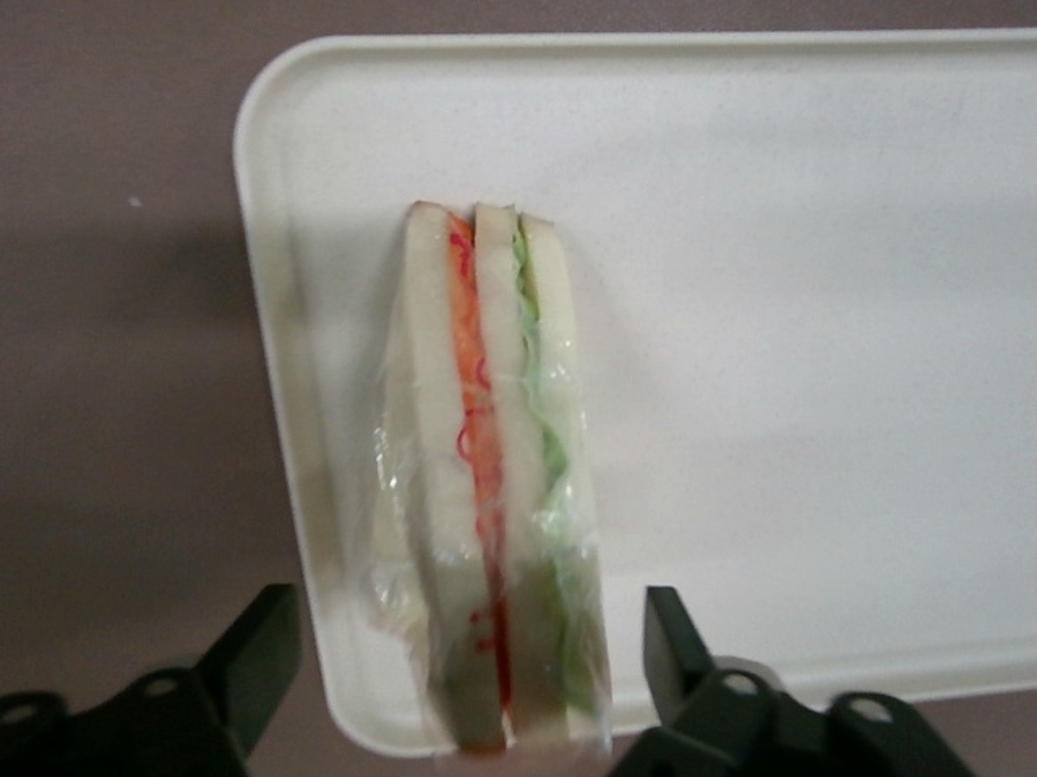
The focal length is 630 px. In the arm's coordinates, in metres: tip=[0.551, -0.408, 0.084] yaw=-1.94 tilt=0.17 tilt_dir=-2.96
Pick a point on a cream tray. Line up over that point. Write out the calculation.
Cream tray: pixel (843, 324)
Spot straight below the gripper: (476, 597)
Offset right in the image ≈ 0.138 m
Offset up in the image ≈ 0.052 m
Image right, in the arm's axes = (cos(yaw), sin(yaw)) = (cos(-1.94), sin(-1.94)) = (-0.361, -0.933)
Image up, in the arm's axes = (-sin(yaw), cos(yaw)) = (0.933, -0.361)
Move = offset right × image right + offset up × image up = 0.138 × (-0.361, -0.933) + 0.052 × (0.933, -0.361) = (-0.001, -0.148) m
Goal = tip + move = (0.551, -0.408) + (-0.001, -0.148) = (0.550, -0.556) m
Distance to move = √((-0.001)² + (-0.148)²) = 0.148 m
Lined up before the move (within 0.02 m)? 0.148 ≥ 0.02, so no
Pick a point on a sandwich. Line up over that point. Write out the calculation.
Sandwich: pixel (495, 518)
Spot straight below the gripper: (476, 597)
Offset right in the image ≈ 0.005 m
Offset up in the image ≈ 0.029 m
Image right, in the arm's axes = (cos(yaw), sin(yaw)) = (cos(-1.94), sin(-1.94)) = (-0.361, -0.933)
Image up, in the arm's axes = (-sin(yaw), cos(yaw)) = (0.933, -0.361)
Move = offset right × image right + offset up × image up = 0.005 × (-0.361, -0.933) + 0.029 × (0.933, -0.361) = (0.025, -0.015) m
Goal = tip + move = (0.551, -0.408) + (0.025, -0.015) = (0.576, -0.423) m
Distance to move = √(0.025² + (-0.015)²) = 0.029 m
Lined up before the move (within 0.02 m)? 0.029 ≥ 0.02, so no
